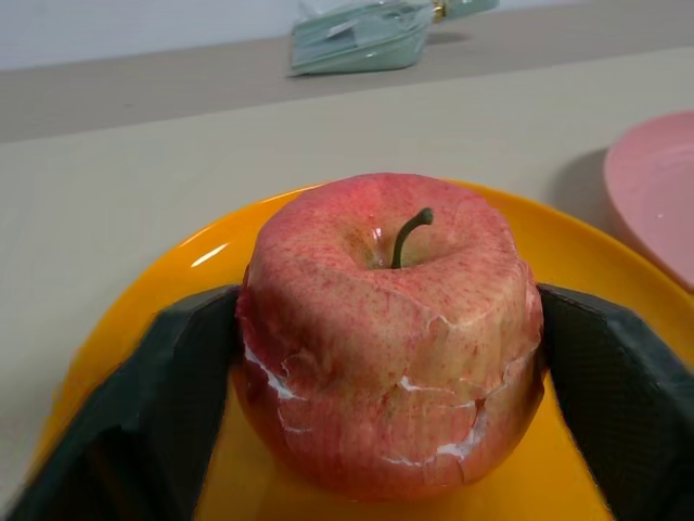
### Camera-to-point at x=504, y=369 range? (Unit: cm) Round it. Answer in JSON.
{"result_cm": 8}

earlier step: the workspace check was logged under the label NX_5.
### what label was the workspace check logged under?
it was logged under NX_5.

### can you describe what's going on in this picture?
a reddish apple with a short stem and some cracked, damaged-looking skin is between two dark gripper fingers, over a yellow-orange plate. part of a pink dish shows at the right, and a pale green item that looks wrapped in clear plastic is at the back of the pale surface.

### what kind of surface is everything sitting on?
a pale, off-white tabletop

